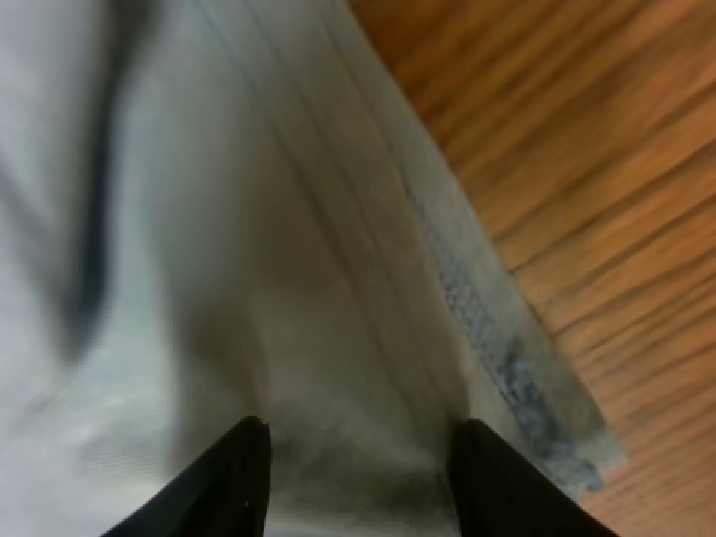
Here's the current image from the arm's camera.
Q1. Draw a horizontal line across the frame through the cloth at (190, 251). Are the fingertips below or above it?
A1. below

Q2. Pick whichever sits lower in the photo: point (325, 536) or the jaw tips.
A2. point (325, 536)

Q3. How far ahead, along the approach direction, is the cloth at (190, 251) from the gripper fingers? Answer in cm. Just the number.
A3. 1.7

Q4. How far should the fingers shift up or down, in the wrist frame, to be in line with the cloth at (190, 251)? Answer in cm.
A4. up: 3.4

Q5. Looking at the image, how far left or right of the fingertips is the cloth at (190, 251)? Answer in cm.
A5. left: 3.4

